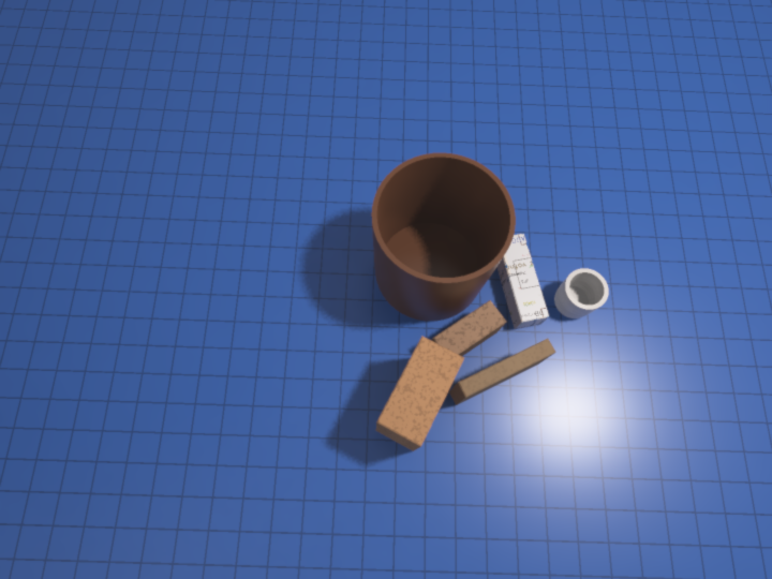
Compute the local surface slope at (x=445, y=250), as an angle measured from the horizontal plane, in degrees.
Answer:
Approximately 0°.
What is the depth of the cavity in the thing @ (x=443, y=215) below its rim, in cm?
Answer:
Approximately 9 centimetres.
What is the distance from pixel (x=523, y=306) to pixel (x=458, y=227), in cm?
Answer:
Approximately 8 centimetres.
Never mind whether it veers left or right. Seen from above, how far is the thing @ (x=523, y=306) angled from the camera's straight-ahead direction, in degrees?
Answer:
Approximately 15°.
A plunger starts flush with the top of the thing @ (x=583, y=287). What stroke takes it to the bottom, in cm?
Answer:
Approximately 3 centimetres.
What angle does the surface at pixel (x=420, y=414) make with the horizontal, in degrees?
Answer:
Approximately 0°.
